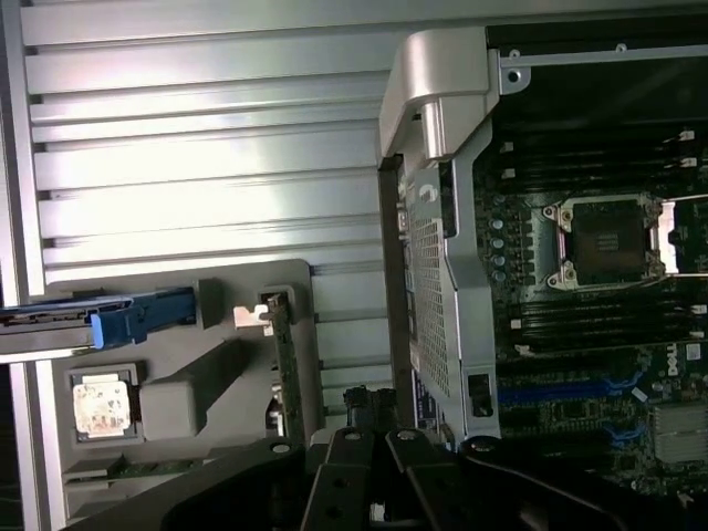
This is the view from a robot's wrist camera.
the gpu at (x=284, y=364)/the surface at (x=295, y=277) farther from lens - the surface at (x=295, y=277)
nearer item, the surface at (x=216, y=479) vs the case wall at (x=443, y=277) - the surface at (x=216, y=479)
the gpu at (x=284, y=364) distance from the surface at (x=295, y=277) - 89 mm
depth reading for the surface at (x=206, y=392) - 244 mm
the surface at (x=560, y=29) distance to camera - 195 mm
